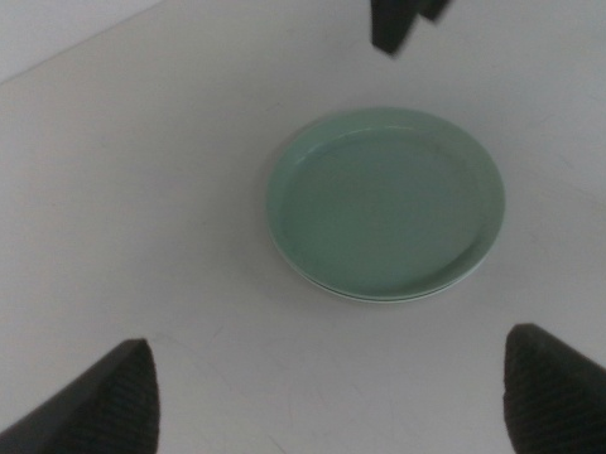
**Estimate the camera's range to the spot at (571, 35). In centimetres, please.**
58.3cm

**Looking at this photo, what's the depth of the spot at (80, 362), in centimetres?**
41.5cm

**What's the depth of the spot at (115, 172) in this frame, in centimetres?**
52.0cm

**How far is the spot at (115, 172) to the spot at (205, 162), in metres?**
0.080m

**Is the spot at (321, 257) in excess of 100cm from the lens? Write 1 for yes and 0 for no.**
0

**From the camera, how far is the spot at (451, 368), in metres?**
0.394m

